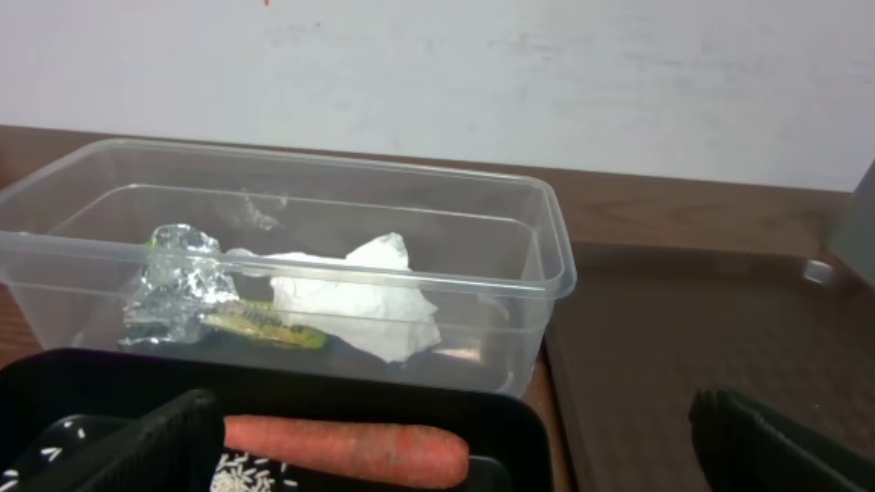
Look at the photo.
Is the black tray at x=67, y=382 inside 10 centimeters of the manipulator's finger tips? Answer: No
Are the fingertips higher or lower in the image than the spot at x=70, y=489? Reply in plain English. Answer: In the image, the fingertips appear higher than the spot at x=70, y=489.
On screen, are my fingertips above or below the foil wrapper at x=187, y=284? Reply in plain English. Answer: The fingertips appear below the foil wrapper at x=187, y=284 in the image.
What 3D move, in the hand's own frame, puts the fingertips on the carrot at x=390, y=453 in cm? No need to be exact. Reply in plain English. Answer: 3 centimeters left, 13 centimeters down and 10 centimeters forward in the gripper frame.
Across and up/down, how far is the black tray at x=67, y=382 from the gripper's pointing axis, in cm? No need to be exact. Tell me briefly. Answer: Shift 21 centimeters left and 11 centimeters down.
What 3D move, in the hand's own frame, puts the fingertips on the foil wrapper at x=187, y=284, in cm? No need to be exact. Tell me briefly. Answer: Shift 14 centimeters left, 6 centimeters down and 15 centimeters forward.
